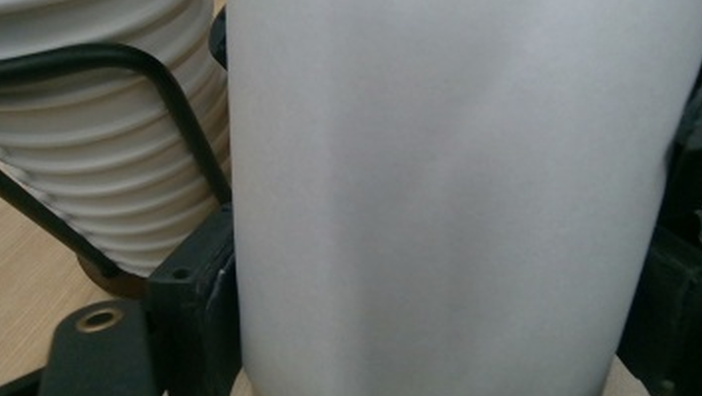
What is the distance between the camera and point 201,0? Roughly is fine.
Point 201,0 sits 14 cm from the camera.
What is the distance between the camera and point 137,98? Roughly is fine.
Point 137,98 sits 13 cm from the camera.
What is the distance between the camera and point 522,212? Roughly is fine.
Point 522,212 sits 5 cm from the camera.
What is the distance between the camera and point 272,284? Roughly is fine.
Point 272,284 sits 6 cm from the camera.
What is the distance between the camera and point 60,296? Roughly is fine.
Point 60,296 sits 21 cm from the camera.
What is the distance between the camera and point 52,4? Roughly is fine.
Point 52,4 sits 10 cm from the camera.
